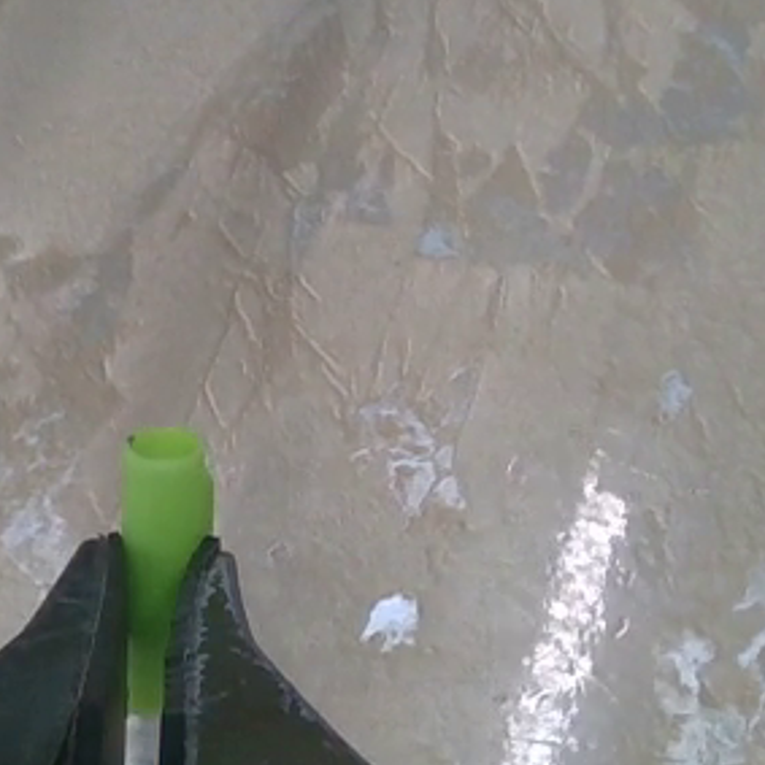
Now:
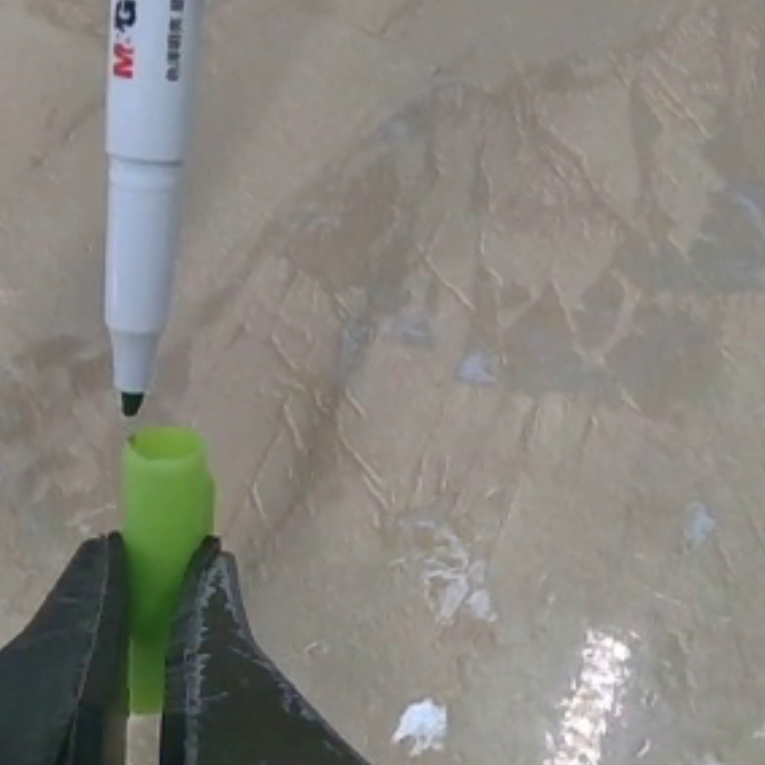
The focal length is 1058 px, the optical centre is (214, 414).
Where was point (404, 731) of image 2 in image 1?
[373, 627]
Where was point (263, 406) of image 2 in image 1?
[212, 298]
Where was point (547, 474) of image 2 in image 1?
[515, 351]
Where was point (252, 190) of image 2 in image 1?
[190, 65]
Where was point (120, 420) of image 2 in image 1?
[62, 324]
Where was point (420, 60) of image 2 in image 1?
out of view
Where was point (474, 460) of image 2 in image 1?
[437, 341]
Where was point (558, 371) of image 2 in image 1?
[523, 240]
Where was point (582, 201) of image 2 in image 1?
[545, 53]
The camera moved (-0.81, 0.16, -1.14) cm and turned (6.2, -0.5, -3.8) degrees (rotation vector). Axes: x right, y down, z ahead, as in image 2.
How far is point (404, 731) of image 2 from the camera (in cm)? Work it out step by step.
Same point in image 1: (373, 627)
Lens distortion: small
Corrected for the turn = (373, 627) rotated by (-6.2, 0.5, 3.8) degrees = (368, 760)
Shift in x = 368 - 404 = -36 px
Pixels from centre = 368 - 214 = 154 px
Depth = (focal length * move right - pixels from centre * move ahead) / shift = (1058 * (-0.81) - 154 * (-1.14)) / (-36) = (-856.98 - (-175.56)) / (-36) = -681.42 / (-36) = 18.9 cm
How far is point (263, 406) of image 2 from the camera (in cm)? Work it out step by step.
Same point in image 1: (212, 298)
Lens distortion: small
Corrected for the turn = (212, 298) rotated by (-6.2, 0.5, 3.8) degrees = (225, 413)
Shift in x = 225 - 263 = -38 px
Pixels from centre = 225 - 214 = 11 px
Depth = (focal length * move right - pixels from centre * move ahead) / shift = (1058 * (-0.81) - 11 * (-1.14)) / (-38) = (-856.98 - (-12.54)) / (-38) = -844.44 / (-38) = 22.2 cm
